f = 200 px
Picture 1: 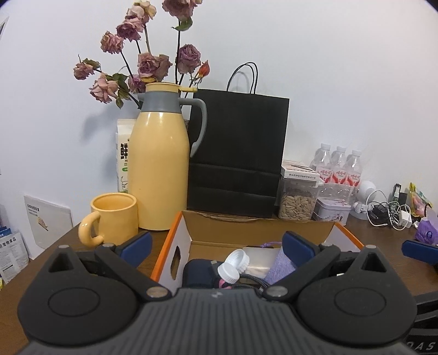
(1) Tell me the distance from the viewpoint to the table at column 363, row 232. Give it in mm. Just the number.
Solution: 484
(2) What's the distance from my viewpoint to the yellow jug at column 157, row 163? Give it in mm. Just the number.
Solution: 389
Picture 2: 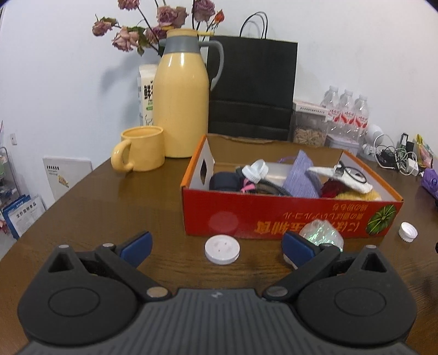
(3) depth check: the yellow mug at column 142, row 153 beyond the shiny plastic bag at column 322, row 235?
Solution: Yes
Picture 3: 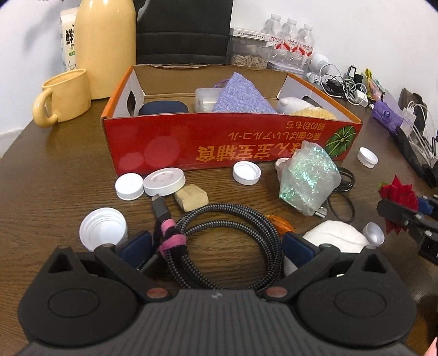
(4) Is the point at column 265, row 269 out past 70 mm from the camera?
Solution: Yes
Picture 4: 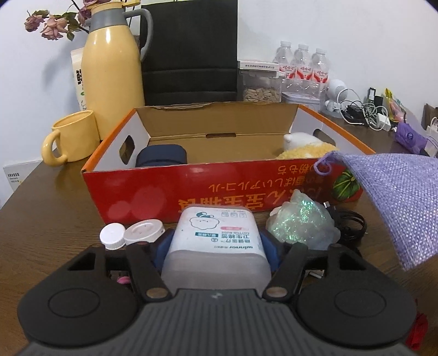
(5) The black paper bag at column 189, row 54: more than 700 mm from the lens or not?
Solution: No
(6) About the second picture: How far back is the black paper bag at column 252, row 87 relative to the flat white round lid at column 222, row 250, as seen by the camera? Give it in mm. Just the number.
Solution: 301
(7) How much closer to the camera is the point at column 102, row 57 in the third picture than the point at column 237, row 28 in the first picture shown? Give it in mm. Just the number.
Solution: 225
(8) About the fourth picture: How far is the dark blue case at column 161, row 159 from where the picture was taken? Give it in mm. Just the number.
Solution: 254
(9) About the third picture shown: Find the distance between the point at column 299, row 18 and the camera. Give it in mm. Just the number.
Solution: 490
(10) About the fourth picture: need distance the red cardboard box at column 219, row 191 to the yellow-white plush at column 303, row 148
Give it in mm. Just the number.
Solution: 128
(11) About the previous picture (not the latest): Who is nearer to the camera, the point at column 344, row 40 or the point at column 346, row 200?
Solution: point at column 346, row 200
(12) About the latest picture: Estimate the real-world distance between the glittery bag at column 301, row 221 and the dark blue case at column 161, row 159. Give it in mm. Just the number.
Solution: 186
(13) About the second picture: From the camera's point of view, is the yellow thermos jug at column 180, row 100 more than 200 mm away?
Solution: Yes
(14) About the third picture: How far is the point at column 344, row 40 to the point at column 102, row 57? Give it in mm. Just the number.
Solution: 832
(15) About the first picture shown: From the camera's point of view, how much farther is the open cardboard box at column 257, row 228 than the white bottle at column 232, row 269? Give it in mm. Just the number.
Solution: 135
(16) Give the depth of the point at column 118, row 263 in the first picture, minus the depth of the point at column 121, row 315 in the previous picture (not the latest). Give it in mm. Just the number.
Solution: 31
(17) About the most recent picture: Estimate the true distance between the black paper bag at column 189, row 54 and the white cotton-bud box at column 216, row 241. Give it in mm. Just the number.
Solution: 489
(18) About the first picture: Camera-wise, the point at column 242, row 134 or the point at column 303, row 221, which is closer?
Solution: point at column 303, row 221
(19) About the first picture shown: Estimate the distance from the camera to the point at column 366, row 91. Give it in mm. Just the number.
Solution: 534
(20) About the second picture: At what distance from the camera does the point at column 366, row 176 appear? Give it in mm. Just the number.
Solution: 318
